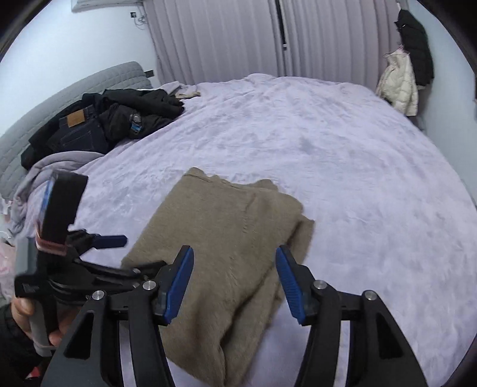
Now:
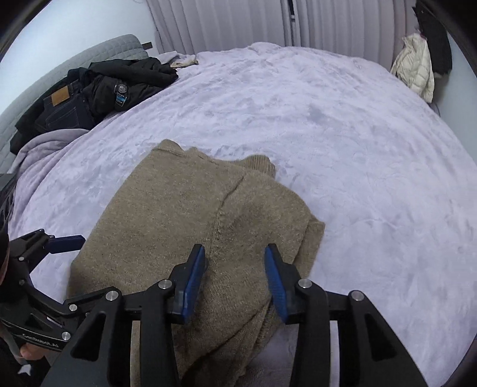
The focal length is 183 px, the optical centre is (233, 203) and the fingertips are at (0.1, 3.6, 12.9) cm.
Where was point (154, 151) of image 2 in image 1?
[186, 176]
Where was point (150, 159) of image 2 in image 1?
[184, 182]
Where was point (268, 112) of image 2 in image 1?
[269, 145]
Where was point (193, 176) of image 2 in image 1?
[220, 195]
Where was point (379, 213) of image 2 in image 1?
[353, 213]
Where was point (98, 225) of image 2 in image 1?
[148, 229]
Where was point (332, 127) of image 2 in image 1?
[318, 155]
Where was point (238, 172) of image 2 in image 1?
[254, 191]
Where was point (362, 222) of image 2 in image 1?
[341, 220]
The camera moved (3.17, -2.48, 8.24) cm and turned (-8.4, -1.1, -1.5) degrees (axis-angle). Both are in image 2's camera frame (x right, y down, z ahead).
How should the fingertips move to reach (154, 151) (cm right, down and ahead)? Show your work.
Match in image 1: (186, 176)
Lens distortion: too large to triangulate
Depth by eye ≈ 22.2 cm
Right of the camera ≈ -10.6 cm
Down from the camera ≈ -6.9 cm
From the fingertips = (right, down, depth) - fingertips = (-10.6, -6.9, 22.2) - (0.1, 3.6, 12.9) = (-10.7, -10.5, 9.3) cm
Between the fingers? no
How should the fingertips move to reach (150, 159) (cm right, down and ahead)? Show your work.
Match in image 1: (184, 182)
Lens distortion: too large to triangulate
Depth by eye ≈ 21.1 cm
Right of the camera ≈ -10.7 cm
Down from the camera ≈ -5.6 cm
From the fingertips = (right, down, depth) - fingertips = (-10.7, -5.6, 21.1) - (0.1, 3.6, 12.9) = (-10.8, -9.2, 8.2) cm
Between the fingers? no
